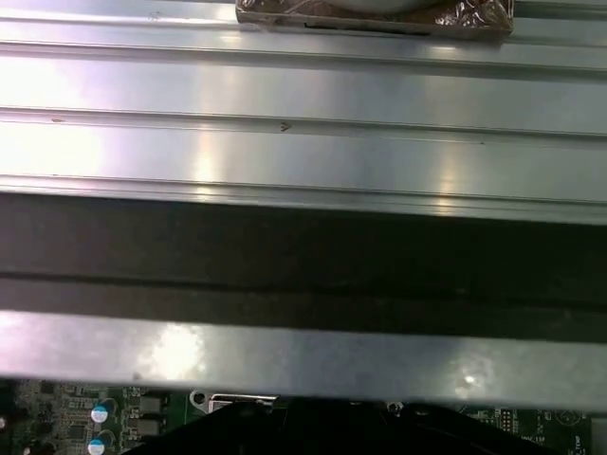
1. What depth would a depth sensor at the camera report for the surface at (518, 137) in centimeters?
Relative to the camera, the surface at (518, 137) sits at a depth of 21.9 centimetres.
2. Need depth of the surface at (146, 172) from the camera. Report lengths in centimeters.
The camera is separated from the surface at (146, 172) by 22.1 centimetres.
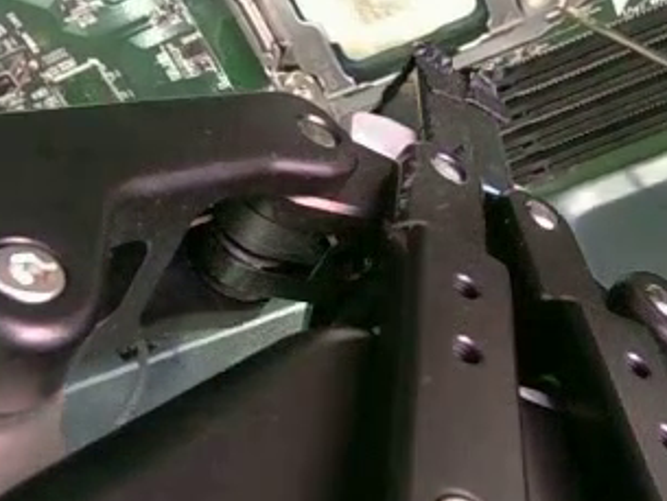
3. What depth would a depth sensor at the camera report for the surface at (186, 283) in centimeters?
Relative to the camera, the surface at (186, 283) sits at a depth of 10.7 centimetres.
4. Need depth of the surface at (392, 340) from the camera. Report lengths in centimeters.
The camera is separated from the surface at (392, 340) by 8.4 centimetres.
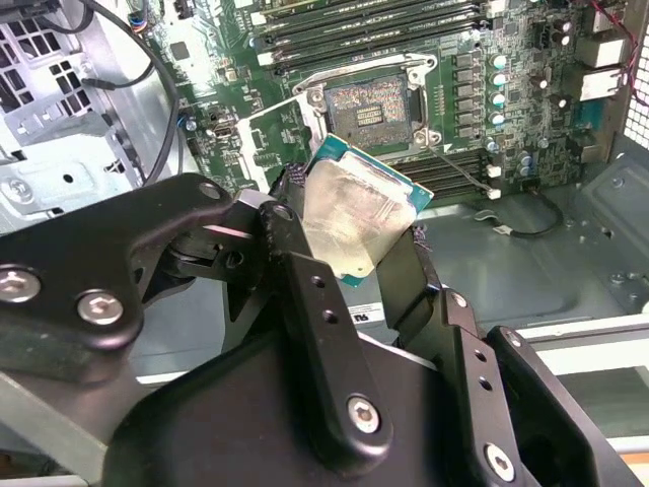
5. What depth would a depth sensor at the camera report for the surface at (234, 396) in centimeters?
Relative to the camera, the surface at (234, 396) sits at a depth of 6.2 centimetres.
6. Need depth of the surface at (523, 295) from the camera. Report lengths in centimeters.
The camera is separated from the surface at (523, 295) by 25.5 centimetres.
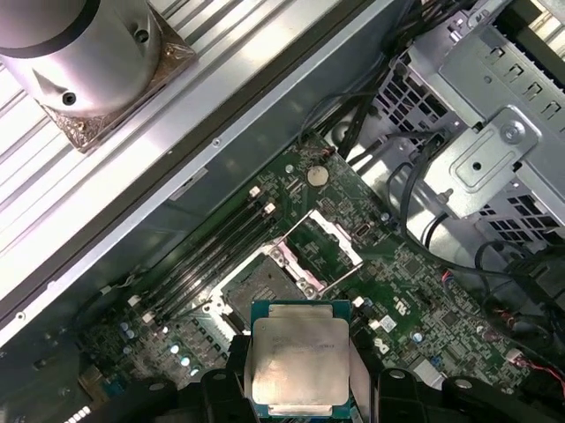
7. What depth would a depth sensor at the camera report for the surface at (508, 144) in centimeters?
Relative to the camera, the surface at (508, 144) sits at a depth of 25.1 centimetres.
8. Need depth of the surface at (193, 279) from the camera. Report lengths in centimeters.
The camera is separated from the surface at (193, 279) by 32.7 centimetres.
